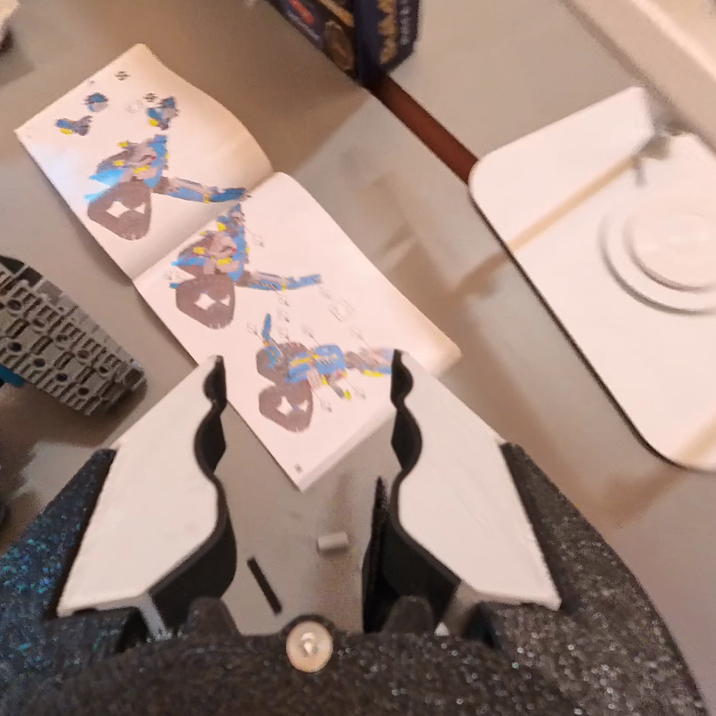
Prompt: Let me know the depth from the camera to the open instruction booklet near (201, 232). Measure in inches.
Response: About 10.5 in

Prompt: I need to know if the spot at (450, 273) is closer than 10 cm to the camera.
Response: No

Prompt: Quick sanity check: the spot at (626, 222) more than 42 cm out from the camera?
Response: No

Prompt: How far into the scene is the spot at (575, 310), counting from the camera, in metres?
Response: About 0.253 m

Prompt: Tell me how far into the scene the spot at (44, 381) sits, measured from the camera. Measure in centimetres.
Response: About 18.4 cm

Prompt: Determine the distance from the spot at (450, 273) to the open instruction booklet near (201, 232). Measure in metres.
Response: About 0.169 m

